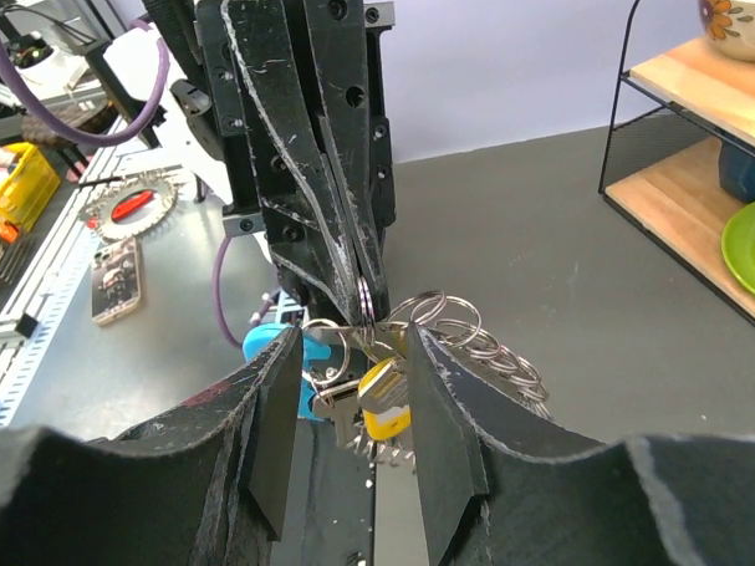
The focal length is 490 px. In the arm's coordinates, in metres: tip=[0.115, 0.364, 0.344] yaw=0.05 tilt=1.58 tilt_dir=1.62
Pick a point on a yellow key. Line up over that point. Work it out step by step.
Yellow key: at (382, 426)
Where the gripper would land: (386, 407)
Offset right in the picture ≈ -0.003 m
Offset up in the picture ≈ -0.005 m
Picture right, in the arm's axes = (cos(yaw), sin(yaw)) = (cos(0.05), sin(0.05)) = (0.999, 0.050)
Picture up, in the arm's axes = (-sin(yaw), cos(yaw)) = (-0.050, 0.999)
Move = offset right * picture right + offset up * picture up = -0.003 * (0.999, 0.050) + (-0.005) * (-0.050, 0.999) = (-0.003, -0.005) m
New position = tip + move = (0.115, 0.364) + (-0.003, -0.005) = (0.112, 0.359) m
Length of the move = sqrt((-0.003)^2 + (-0.005)^2) = 0.006 m
Lined up before the move (within 0.02 m)? 0.006 < 0.02, so yes
